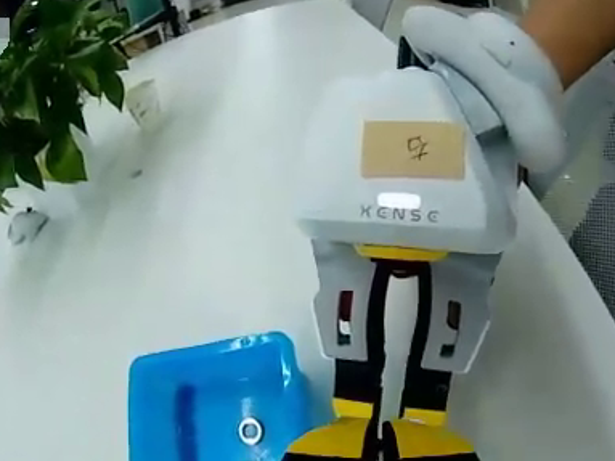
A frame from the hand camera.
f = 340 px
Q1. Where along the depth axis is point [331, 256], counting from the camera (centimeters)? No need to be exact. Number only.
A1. 15

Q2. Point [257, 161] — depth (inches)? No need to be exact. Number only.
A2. 16

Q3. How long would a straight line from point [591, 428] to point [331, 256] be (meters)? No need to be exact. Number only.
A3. 0.22

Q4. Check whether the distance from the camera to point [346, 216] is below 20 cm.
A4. yes

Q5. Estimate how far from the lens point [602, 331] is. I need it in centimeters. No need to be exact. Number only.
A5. 18

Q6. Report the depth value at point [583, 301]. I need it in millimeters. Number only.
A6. 205

